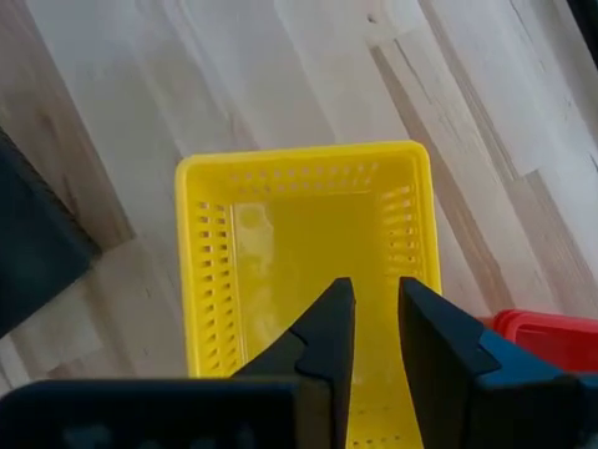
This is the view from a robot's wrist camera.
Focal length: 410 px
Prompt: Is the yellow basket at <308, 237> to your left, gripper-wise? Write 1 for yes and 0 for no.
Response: 1

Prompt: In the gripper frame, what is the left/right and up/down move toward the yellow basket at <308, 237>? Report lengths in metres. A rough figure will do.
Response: left by 0.03 metres / down by 0.04 metres

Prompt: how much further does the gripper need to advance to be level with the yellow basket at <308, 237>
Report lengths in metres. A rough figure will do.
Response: 0.13 metres

